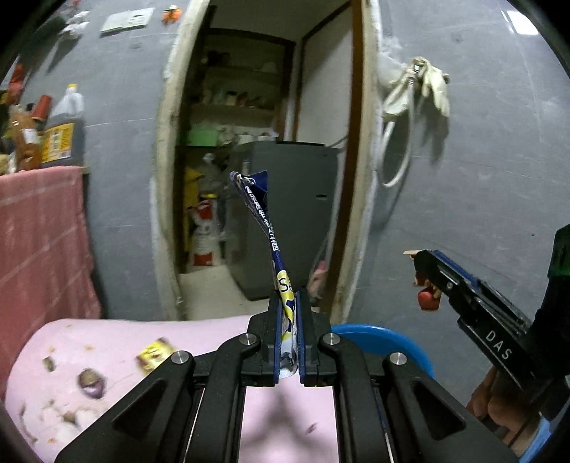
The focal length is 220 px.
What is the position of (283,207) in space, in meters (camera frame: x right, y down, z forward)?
(-0.014, -0.163, 1.084)

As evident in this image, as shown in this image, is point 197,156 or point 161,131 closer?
point 161,131

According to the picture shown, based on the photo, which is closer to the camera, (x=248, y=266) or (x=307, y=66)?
(x=248, y=266)

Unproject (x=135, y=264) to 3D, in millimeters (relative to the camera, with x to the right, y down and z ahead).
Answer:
(-459, 75, 550)

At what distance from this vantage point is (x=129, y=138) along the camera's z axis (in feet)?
1.42

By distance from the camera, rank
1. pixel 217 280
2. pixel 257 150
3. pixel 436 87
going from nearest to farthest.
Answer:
pixel 436 87 < pixel 257 150 < pixel 217 280

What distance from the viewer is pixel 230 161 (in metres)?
1.31

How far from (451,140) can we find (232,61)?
187.6 cm

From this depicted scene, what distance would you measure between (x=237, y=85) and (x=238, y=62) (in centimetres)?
25.9

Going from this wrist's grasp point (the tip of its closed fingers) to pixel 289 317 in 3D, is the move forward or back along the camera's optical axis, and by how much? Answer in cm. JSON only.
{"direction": "back", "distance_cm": 3.1}

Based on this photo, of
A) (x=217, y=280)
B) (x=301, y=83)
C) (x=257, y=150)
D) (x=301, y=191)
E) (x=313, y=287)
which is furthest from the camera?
(x=301, y=83)

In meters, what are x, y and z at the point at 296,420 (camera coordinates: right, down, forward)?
(0.010, 0.178, 0.161)

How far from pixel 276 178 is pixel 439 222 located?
2.424ft

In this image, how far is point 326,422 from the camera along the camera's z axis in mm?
158

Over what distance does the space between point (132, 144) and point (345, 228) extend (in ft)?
2.75

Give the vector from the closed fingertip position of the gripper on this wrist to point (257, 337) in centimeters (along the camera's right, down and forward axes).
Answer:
(-1.1, 0.3, -5.3)

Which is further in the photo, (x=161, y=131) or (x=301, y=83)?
(x=301, y=83)

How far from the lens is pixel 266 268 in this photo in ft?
3.83

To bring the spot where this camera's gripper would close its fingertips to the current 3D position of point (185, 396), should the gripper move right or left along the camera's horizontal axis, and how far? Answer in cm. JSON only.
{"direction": "left", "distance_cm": 3.1}

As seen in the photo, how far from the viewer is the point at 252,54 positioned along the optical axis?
146.5 centimetres

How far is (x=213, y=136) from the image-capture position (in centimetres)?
151.5

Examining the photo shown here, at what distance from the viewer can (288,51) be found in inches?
58.97

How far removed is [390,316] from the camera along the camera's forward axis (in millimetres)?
819

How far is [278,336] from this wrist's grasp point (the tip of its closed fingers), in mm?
51

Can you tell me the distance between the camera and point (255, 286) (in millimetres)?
1182

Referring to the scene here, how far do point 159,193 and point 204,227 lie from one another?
0.97 metres

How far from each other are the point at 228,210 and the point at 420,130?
119.3cm
